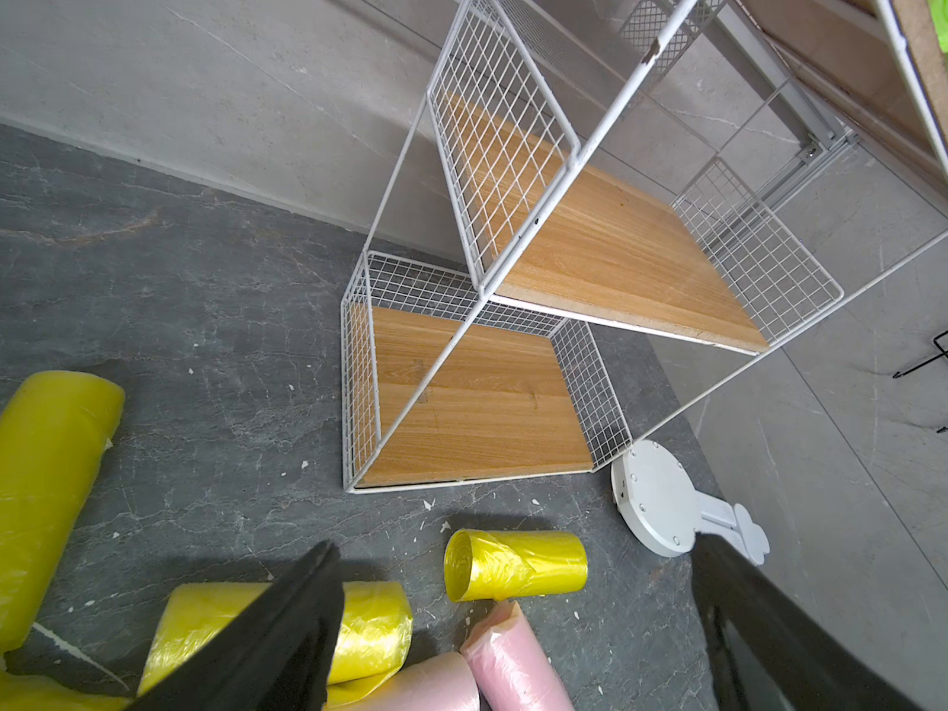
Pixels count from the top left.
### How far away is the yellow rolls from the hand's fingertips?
about 266 millimetres

